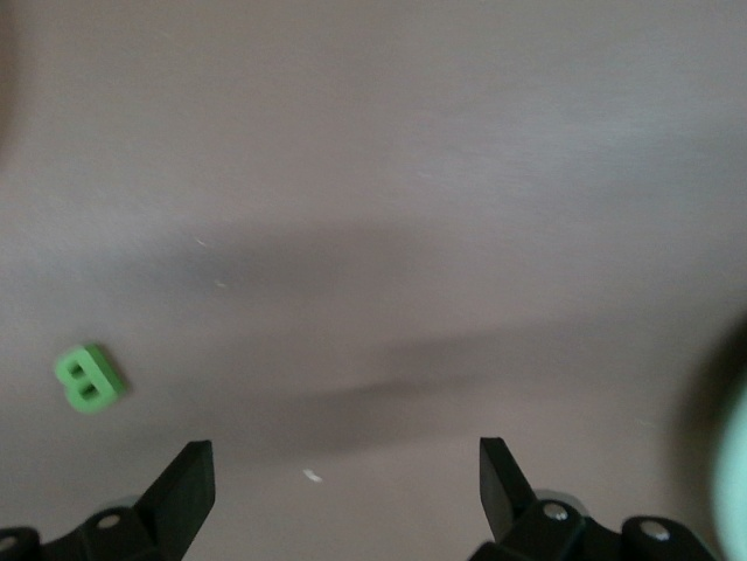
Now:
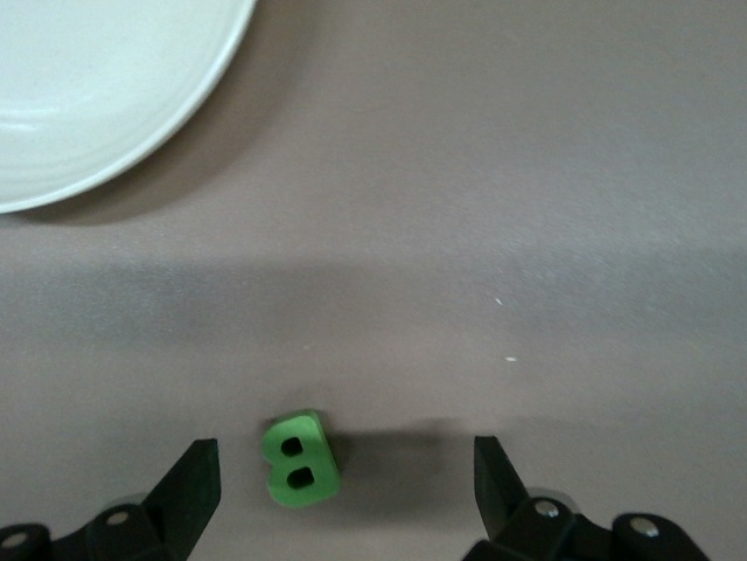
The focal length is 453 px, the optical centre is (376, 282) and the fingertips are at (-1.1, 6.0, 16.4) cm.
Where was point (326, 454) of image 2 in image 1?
[104, 373]
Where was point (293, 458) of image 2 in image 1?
[79, 378]
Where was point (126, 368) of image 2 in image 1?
out of view
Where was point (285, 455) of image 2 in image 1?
[72, 376]
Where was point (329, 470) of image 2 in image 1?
[107, 385]
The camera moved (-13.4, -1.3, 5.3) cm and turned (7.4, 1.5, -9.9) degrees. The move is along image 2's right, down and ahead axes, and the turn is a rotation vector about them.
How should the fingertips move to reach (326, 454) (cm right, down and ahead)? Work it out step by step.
Same point in image 1: (104, 373)
Lens distortion: small
With the camera's turn undone = (104, 373) rotated by (-7.4, -1.5, 9.9) degrees = (62, 385)
Disparity in x = 62 - 326 = -264 px
Pixels from centre = 62 - 376 = -314 px
Depth = (focal length · move right - pixels from centre · move ahead) / disparity = (453 · (-13.4) - (-314) · 5.3) / (-264) = (-6070.2 - (-1664.2)) / (-264) = -4406 / (-264) = 16.7 cm
Right of the camera = (x - centre x) · depth / focal length = (326 - 376) · 16.7 / 453 = -1.8 cm
Down from the camera = (y - centre y) · depth / focal length = (454 - 282) · 16.7 / 453 = 6.3 cm
Offset = (right, down, depth) - fingertips = (-1.8, 6.3, 16.7) - (-1.1, 6.0, 16.4) = (-0.7, 0.3, 0.3) cm
Would the fingertips close on that exact spot? yes
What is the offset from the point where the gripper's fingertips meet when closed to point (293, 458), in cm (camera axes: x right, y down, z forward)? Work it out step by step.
Same point in image 1: (79, 378)
Lens distortion: small
With the camera's turn undone = (79, 378) rotated by (-7.4, -1.5, 9.9) degrees = (35, 386)
Disparity in x = 35 - 293 = -258 px
Pixels from centre = 35 - 376 = -341 px
Depth = (focal length · move right - pixels from centre · move ahead) / disparity = (453 · (-13.4) - (-341) · 5.3) / (-258) = (-6070.2 - (-1807.3)) / (-258) = -4262.9 / (-258) = 16.5 cm
Right of the camera = (x - centre x) · depth / focal length = (293 - 376) · 16.5 / 453 = -3.0 cm
Down from the camera = (y - centre y) · depth / focal length = (458 - 282) · 16.5 / 453 = 6.4 cm
Offset = (right, down, depth) - fingertips = (-3.0, 6.4, 16.5) - (-1.1, 6.0, 16.4) = (-1.9, 0.4, 0.1) cm
Would the fingertips close on that exact spot? yes
